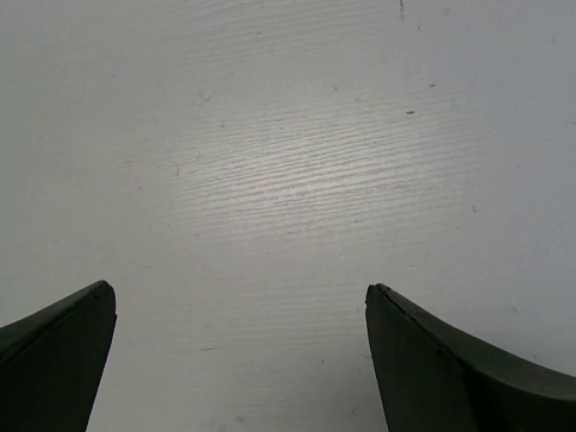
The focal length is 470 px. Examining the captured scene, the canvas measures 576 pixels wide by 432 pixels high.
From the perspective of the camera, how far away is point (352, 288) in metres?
0.305

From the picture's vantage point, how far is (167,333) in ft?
1.069

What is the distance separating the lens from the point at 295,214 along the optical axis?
31.6cm

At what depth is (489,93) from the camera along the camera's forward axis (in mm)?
301

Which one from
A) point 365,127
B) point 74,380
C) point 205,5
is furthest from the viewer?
point 205,5

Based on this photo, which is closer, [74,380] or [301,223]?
[74,380]

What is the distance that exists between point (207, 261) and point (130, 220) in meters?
0.068

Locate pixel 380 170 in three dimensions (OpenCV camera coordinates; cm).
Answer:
(5.9, -2.9, 30.9)

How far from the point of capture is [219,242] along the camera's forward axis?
1.064ft

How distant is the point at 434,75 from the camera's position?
307 millimetres

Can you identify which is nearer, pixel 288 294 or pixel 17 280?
pixel 288 294

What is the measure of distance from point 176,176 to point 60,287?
0.414ft

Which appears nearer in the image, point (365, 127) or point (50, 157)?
point (365, 127)

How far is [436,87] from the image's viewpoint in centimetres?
30.7

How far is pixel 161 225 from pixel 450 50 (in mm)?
226

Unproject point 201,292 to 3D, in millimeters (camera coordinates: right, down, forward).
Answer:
(-61, 54, 324)

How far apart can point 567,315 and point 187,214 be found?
0.820ft

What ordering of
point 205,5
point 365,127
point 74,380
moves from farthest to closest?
point 205,5 > point 365,127 > point 74,380

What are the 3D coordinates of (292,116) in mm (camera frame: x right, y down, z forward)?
(2, -68, 322)

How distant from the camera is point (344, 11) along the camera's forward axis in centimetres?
32.2

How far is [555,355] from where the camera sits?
281 millimetres

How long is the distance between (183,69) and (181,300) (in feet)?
0.547

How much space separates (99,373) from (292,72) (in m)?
0.249
